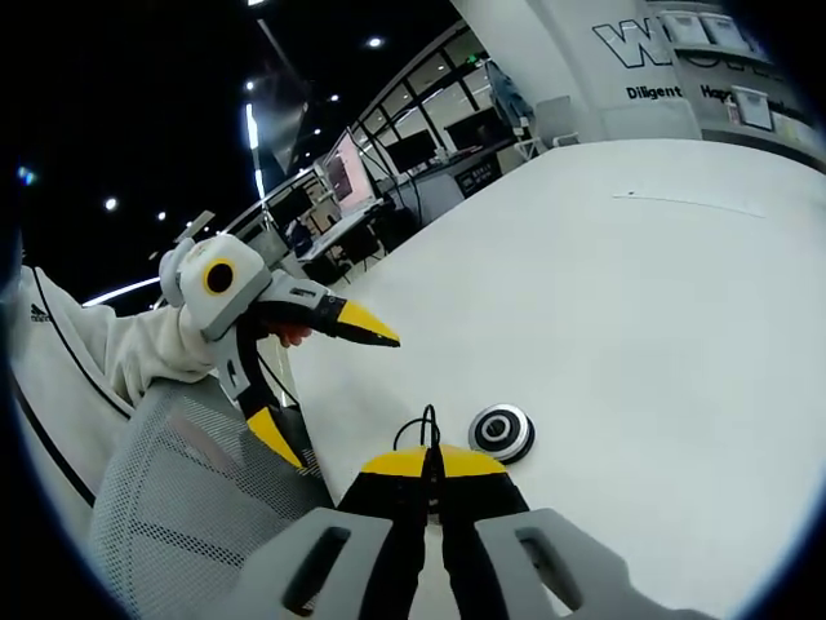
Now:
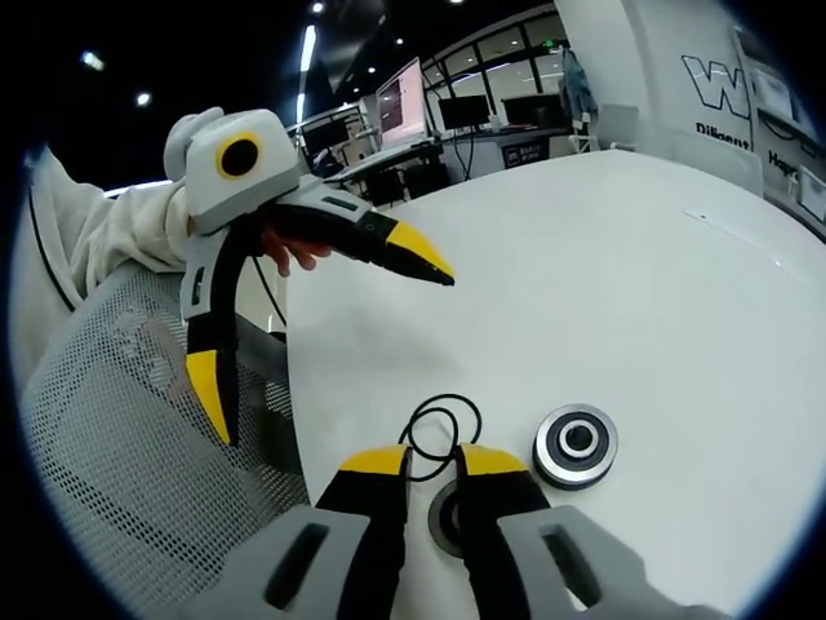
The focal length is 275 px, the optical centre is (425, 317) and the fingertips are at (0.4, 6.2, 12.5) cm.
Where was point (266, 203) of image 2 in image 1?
[252, 302]
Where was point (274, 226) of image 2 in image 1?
[264, 318]
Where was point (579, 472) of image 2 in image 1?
[498, 451]
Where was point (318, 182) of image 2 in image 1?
[285, 275]
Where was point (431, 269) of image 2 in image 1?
[377, 337]
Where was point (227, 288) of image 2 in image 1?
[254, 366]
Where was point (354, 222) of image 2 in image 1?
[313, 309]
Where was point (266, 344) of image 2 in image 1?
[286, 415]
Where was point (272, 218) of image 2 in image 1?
[261, 312]
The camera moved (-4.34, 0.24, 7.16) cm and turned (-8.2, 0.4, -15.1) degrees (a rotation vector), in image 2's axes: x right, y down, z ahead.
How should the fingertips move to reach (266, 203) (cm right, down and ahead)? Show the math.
Match in image 1: (252, 302)
Lens distortion: too large to triangulate
Depth by eye ≈ 15.1 cm
Right of the camera ≈ -10.7 cm
Down from the camera ≈ -7.7 cm
From the fingertips = (right, down, depth) − fingertips = (-10.7, -7.7, 15.1) − (0.4, 6.2, 12.5) = (-11.1, -13.9, 2.6) cm
Between the fingers? no
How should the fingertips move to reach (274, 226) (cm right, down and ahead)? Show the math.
Match in image 1: (264, 318)
Lens distortion: too large to triangulate
Depth by eye ≈ 17.4 cm
Right of the camera ≈ -11.2 cm
Down from the camera ≈ -6.8 cm
From the fingertips = (right, down, depth) − fingertips = (-11.2, -6.8, 17.4) − (0.4, 6.2, 12.5) = (-11.6, -13.0, 4.9) cm
Between the fingers? no
